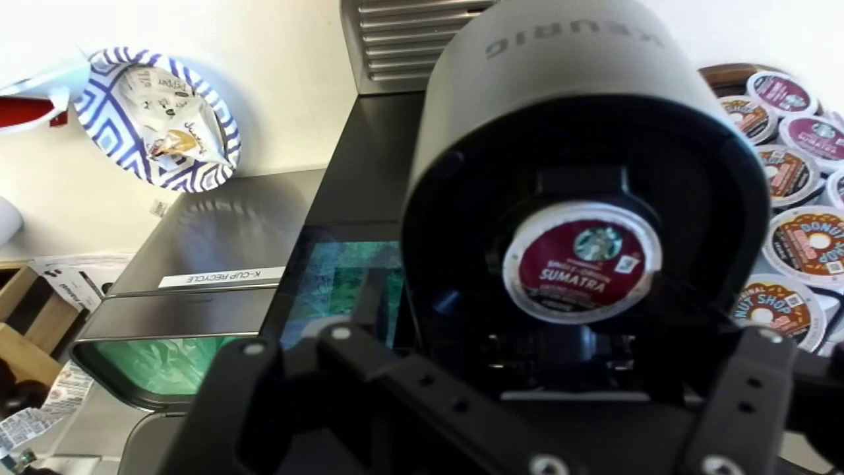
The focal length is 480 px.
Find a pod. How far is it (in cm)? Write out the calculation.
Location: (587, 264)
Edges: (502, 262), (661, 262)
Apparent span = 661 - 502 = 159 px
Real span ~ 5.0 cm
Distance from the camera = focal length * real span / apparent span = 480 * 5.0 / 159 = 15.1 cm
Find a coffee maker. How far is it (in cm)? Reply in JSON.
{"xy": [560, 72], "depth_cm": 13.8}
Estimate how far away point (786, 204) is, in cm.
29.3
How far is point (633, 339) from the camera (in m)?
0.20
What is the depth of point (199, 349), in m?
0.47
